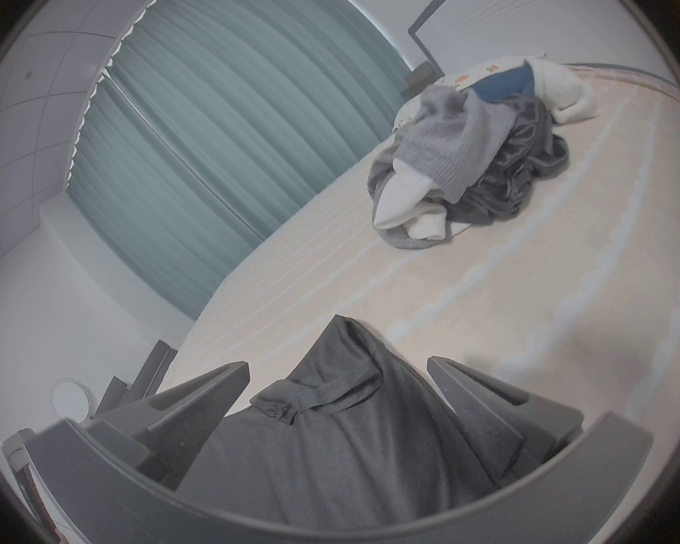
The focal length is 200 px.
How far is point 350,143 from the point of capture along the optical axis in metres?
1.23

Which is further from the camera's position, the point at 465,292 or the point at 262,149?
the point at 262,149

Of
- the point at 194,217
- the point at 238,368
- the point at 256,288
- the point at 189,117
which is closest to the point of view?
the point at 238,368

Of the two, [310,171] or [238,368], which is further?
[310,171]

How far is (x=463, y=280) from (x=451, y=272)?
0.053 feet

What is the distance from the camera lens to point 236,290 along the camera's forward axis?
31.17 inches

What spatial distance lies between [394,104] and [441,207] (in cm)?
147.5

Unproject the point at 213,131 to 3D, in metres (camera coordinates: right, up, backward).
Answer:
(-0.917, 1.015, -1.049)

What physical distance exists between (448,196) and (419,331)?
0.398ft

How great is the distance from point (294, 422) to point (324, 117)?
5.027ft

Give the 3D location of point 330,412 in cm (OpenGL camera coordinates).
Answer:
(-0.7, -11.9, -14.5)

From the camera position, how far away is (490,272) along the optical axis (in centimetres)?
14.4

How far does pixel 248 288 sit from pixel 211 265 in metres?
1.39

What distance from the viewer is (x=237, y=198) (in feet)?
4.45

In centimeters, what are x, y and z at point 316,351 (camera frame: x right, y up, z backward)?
(-2.4, -8.3, -19.6)

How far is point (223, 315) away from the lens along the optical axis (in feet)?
2.18

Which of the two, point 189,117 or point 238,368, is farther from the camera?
point 189,117

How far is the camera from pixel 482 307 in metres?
0.13

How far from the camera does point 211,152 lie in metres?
1.14

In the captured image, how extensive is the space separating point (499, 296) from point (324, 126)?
145.8 centimetres

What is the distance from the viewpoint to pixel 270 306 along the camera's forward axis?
0.40 meters

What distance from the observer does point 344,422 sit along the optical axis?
0.431 ft

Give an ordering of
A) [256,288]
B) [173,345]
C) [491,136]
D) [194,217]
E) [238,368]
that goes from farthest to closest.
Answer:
[173,345]
[194,217]
[256,288]
[491,136]
[238,368]
